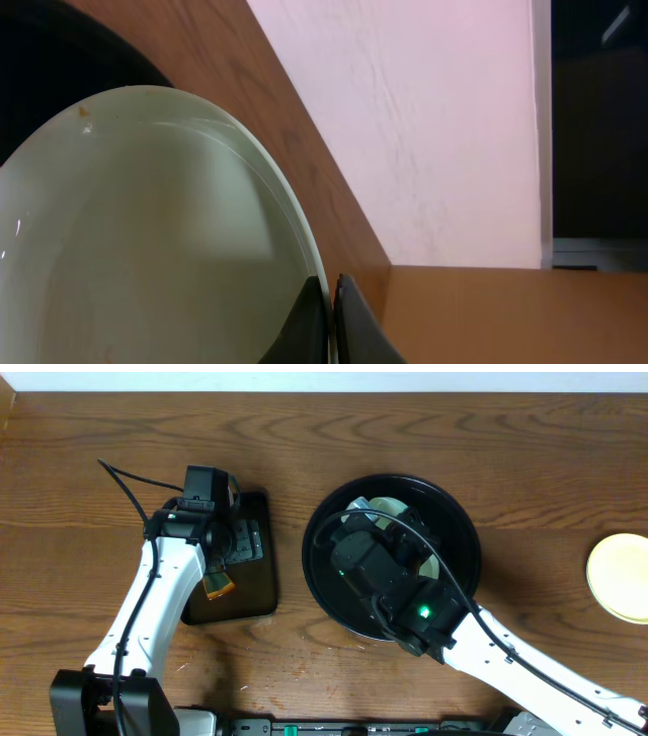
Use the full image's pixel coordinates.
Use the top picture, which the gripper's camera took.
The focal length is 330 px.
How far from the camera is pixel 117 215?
0.15 metres

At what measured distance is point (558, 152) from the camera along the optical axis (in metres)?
0.65

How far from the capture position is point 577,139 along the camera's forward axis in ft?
2.05

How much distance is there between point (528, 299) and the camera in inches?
28.46

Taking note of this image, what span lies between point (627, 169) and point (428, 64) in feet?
1.64

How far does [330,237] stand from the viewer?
2.083ft

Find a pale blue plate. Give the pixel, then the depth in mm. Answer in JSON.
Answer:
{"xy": [152, 234], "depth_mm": 141}

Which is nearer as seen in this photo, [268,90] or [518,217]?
[268,90]

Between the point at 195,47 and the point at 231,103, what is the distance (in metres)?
0.08

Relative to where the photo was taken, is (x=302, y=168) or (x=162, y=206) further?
(x=302, y=168)

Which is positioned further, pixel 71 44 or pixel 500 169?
pixel 500 169

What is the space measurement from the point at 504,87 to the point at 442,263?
0.49m

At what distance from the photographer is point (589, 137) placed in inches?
24.18

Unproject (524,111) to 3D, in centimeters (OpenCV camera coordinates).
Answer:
(31.1, -10.7, 49.7)

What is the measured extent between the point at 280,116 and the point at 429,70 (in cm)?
23.9

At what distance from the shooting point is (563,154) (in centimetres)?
65.1

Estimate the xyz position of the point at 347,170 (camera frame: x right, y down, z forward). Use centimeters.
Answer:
(5.6, -1.9, 69.3)

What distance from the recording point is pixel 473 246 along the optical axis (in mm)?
757
